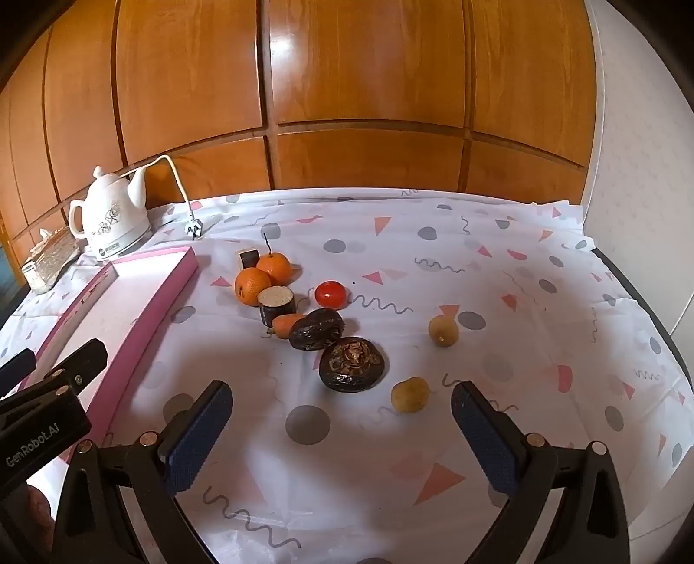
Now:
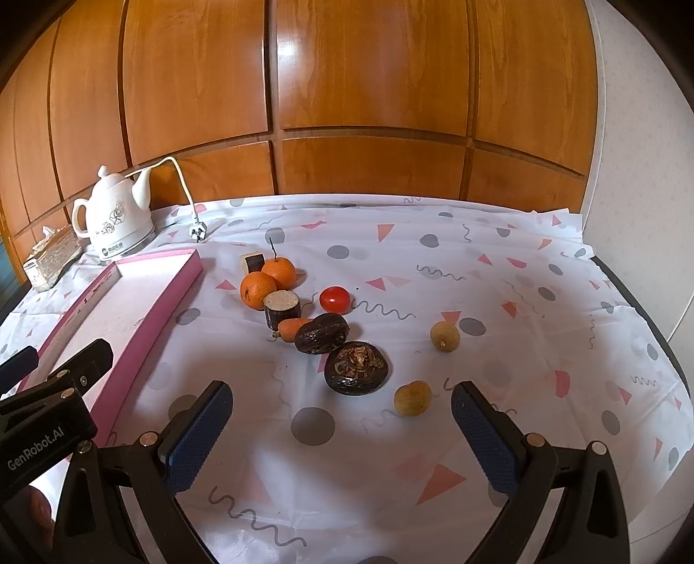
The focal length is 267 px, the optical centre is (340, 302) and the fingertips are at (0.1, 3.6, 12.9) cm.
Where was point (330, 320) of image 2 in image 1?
[324, 316]
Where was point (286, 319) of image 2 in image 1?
[280, 315]
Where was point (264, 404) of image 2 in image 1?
[258, 402]
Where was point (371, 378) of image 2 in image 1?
[366, 374]
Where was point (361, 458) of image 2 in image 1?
[357, 458]
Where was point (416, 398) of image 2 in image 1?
[414, 395]
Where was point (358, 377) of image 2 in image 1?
[353, 374]
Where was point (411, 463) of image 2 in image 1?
[408, 461]
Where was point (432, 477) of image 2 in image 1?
[430, 476]
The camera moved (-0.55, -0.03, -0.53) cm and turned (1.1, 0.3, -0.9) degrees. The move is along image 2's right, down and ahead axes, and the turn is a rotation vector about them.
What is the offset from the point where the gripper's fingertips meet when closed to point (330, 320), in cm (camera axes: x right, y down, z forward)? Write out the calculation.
In image 1: (324, 316)
Lens distortion: small
With the camera's turn undone = (324, 316) rotated by (-1.1, -0.3, 0.9) degrees = (322, 321)
Parallax in x = 322 - 330 = -8 px, too small to triangulate
Estimated depth: about 21.2 cm
Right of the camera = (x - centre x) * depth / focal length = (330 - 340) * 21.2 / 267 = -0.8 cm
Down from the camera = (y - centre y) * depth / focal length = (320 - 302) * 21.2 / 267 = 1.4 cm
From the fingertips = (right, down, depth) - fingertips = (-0.8, 1.4, 21.2) - (0.1, 3.6, 12.9) = (-0.9, -2.2, 8.3) cm
Would the fingertips close on that exact spot? no
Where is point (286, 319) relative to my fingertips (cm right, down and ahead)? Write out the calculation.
In image 1: (280, 315)
Lens distortion: small
With the camera's turn undone = (280, 315) rotated by (-1.1, -0.3, 0.9) degrees = (278, 319)
Parallax in x = 278 - 286 = -8 px, too small to triangulate
Estimated depth: about 24.1 cm
Right of the camera = (x - centre x) * depth / focal length = (286 - 340) * 24.1 / 267 = -4.9 cm
Down from the camera = (y - centre y) * depth / focal length = (319 - 302) * 24.1 / 267 = 1.5 cm
From the fingertips = (right, down, depth) - fingertips = (-4.9, 1.5, 24.1) - (0.1, 3.6, 12.9) = (-5.0, -2.1, 11.2) cm
Would the fingertips close on that exact spot? no
